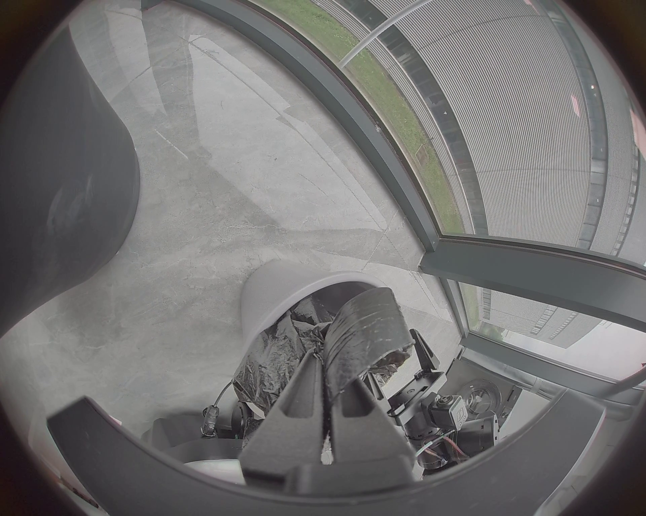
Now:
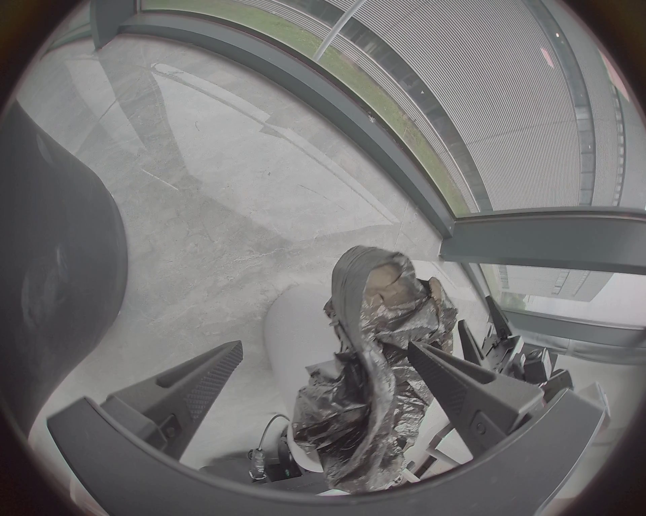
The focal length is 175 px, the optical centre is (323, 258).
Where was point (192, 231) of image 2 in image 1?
[199, 194]
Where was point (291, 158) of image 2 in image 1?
[298, 149]
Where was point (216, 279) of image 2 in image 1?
[211, 239]
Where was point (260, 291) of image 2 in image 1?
[246, 258]
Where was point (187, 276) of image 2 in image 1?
[186, 231]
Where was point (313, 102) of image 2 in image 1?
[329, 104]
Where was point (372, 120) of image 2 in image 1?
[378, 130]
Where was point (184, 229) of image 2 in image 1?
[192, 190]
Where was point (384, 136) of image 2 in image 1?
[386, 146]
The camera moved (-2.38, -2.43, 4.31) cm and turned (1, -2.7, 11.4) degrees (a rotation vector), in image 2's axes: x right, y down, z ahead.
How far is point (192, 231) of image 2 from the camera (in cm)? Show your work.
Match in image 1: (199, 194)
Lens distortion: too large to triangulate
Estimated depth ≈ 24.5 cm
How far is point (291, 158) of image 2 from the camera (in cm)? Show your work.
Match in image 1: (298, 149)
Lens distortion: too large to triangulate
Estimated depth ≈ 31.4 cm
